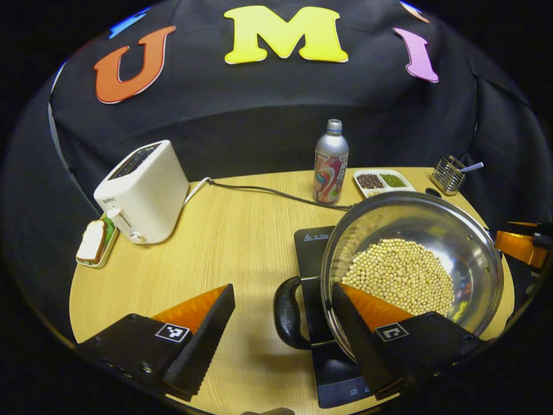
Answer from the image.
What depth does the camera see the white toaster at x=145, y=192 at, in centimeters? 26.6cm
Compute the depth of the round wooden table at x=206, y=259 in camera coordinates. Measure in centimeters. 30.1cm
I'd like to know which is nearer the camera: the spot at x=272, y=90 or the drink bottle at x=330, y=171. the drink bottle at x=330, y=171
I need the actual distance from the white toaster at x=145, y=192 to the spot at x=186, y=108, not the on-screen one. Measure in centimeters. 31.9cm
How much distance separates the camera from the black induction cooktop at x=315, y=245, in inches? 9.6in
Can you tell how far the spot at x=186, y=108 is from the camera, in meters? 0.412m
